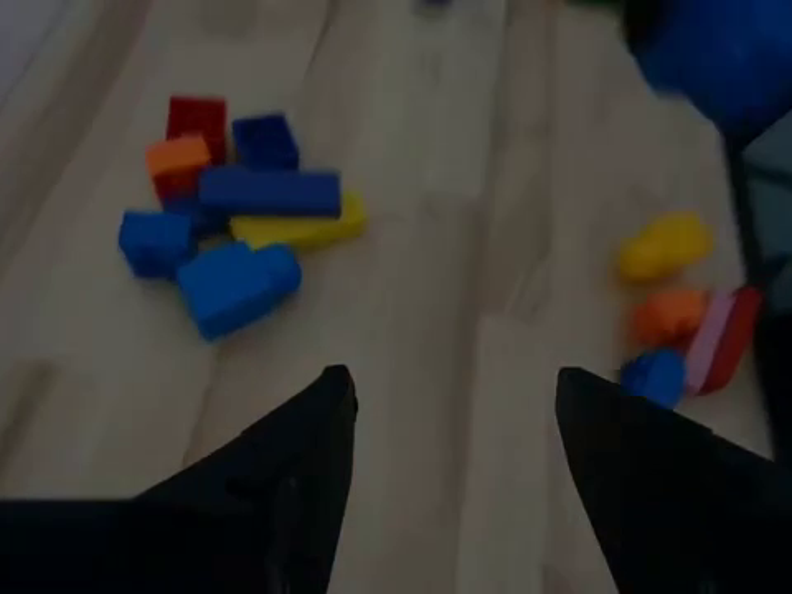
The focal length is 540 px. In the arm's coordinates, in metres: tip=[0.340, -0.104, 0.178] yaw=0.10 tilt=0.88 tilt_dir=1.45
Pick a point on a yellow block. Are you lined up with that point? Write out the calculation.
Yellow block: pixel (307, 233)
Going straight down, the gripper lands at: (341, 513)
Error right in the image ≈ -0.032 m
Error up in the image ≈ 0.145 m
Image right, in the arm's axes = (cos(yaw), sin(yaw)) = (cos(0.10), sin(0.10)) = (0.995, 0.100)
Image up, in the arm's axes = (-sin(yaw), cos(yaw)) = (-0.100, 0.995)
Move = error right · image right + error up · image up = -0.032 · (0.995, 0.100) + 0.145 · (-0.100, 0.995) = (-0.046, 0.141) m
New position = tip + move = (0.340, -0.104) + (-0.046, 0.141) = (0.294, 0.037) m
Distance to move = √((-0.046)² + 0.141²) = 0.148 m
Lined up (within 0.02 m)? 0.148 ≥ 0.02, so no
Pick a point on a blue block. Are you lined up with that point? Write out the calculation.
Blue block: pixel (238, 190)
Going straight down, the gripper lands at: (341, 513)
Error right in the image ≈ -0.071 m
Error up in the image ≈ 0.159 m
Image right, in the arm's axes = (cos(yaw), sin(yaw)) = (cos(0.10), sin(0.10)) = (0.995, 0.100)
Image up, in the arm's axes = (-sin(yaw), cos(yaw)) = (-0.100, 0.995)
Move = error right · image right + error up · image up = -0.071 · (0.995, 0.100) + 0.159 · (-0.100, 0.995) = (-0.087, 0.151) m
New position = tip + move = (0.340, -0.104) + (-0.087, 0.151) = (0.253, 0.047) m
Distance to move = √((-0.087)² + 0.151²) = 0.174 m
Lined up (within 0.02 m)? 0.174 ≥ 0.02, so no
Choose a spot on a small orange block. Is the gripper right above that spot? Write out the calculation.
Small orange block: pixel (175, 157)
Going straight down, the gripper lands at: (341, 513)
Error right in the image ≈ -0.105 m
Error up in the image ≈ 0.171 m
Image right, in the arm's axes = (cos(yaw), sin(yaw)) = (cos(0.10), sin(0.10)) = (0.995, 0.100)
Image up, in the arm's axes = (-sin(yaw), cos(yaw)) = (-0.100, 0.995)
Move = error right · image right + error up · image up = -0.105 · (0.995, 0.100) + 0.171 · (-0.100, 0.995) = (-0.122, 0.160) m
New position = tip + move = (0.340, -0.104) + (-0.122, 0.160) = (0.218, 0.056) m
Distance to move = √((-0.122)² + 0.160²) = 0.201 m
Lined up (within 0.02 m)? 0.201 ≥ 0.02, so no
